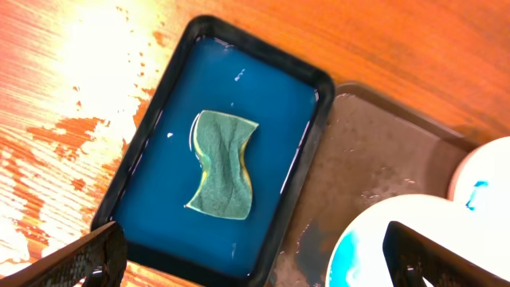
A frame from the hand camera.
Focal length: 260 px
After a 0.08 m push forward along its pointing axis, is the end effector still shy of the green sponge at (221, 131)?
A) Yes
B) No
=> A) Yes
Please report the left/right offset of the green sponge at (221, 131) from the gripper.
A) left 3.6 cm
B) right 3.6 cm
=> A) left 3.6 cm
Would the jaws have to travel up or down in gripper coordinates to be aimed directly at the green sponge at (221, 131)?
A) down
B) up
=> A) down
